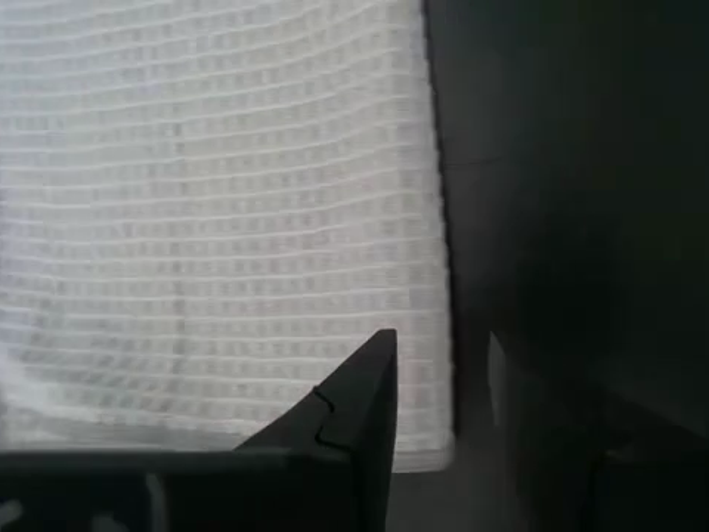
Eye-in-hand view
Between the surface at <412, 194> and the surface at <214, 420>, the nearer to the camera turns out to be the surface at <412, 194>.
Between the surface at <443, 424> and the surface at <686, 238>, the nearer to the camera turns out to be the surface at <686, 238>.
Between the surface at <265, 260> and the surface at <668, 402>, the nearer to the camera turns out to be the surface at <668, 402>.
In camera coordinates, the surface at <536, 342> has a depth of 15 centimeters.
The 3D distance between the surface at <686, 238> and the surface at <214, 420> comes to 18 centimeters.
